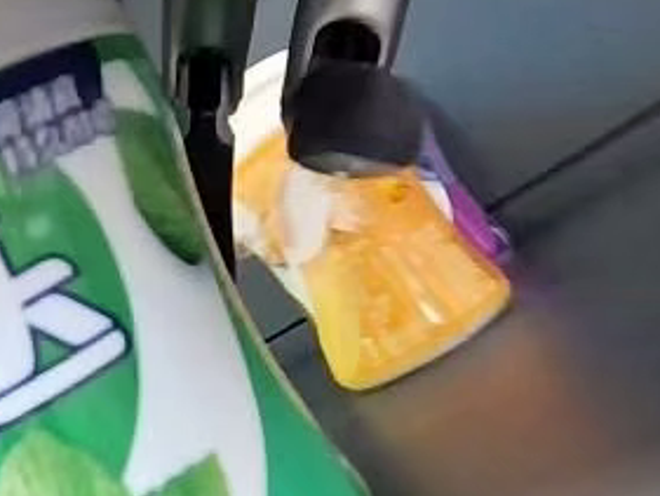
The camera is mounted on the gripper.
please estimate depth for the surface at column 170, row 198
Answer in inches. 3.5 in
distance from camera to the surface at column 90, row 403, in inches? 3.2 in
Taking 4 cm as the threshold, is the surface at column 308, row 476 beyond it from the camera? yes
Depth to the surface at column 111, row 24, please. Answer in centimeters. 8.6 cm
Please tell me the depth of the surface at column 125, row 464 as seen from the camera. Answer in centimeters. 8.4 cm
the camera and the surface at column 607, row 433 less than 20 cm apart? yes
